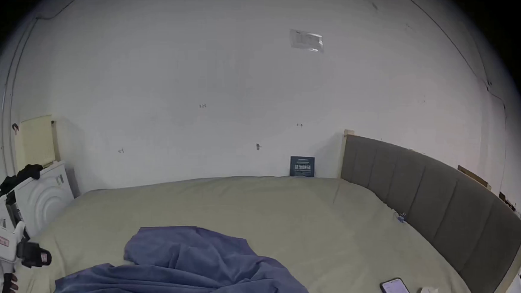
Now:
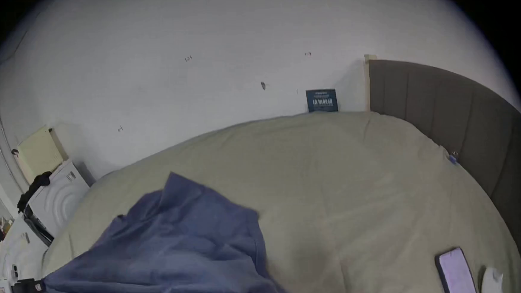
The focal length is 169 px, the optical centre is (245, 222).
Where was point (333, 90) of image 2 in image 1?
[313, 158]
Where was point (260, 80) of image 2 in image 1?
[255, 141]
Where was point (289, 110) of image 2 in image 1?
[275, 171]
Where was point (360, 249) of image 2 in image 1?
[329, 280]
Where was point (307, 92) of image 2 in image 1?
[292, 158]
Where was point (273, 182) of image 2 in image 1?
[268, 234]
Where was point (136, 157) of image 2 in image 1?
[128, 183]
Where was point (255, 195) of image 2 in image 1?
[256, 242]
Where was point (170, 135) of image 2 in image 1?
[167, 171]
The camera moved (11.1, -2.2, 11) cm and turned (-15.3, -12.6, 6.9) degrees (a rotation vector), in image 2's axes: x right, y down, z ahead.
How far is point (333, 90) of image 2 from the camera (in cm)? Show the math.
Match in image 1: (313, 158)
Lens distortion: too large to triangulate
Estimated depth ≈ 66.2 cm
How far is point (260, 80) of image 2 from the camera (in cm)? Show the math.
Match in image 1: (255, 141)
Lens distortion: too large to triangulate
Estimated depth ≈ 67.7 cm
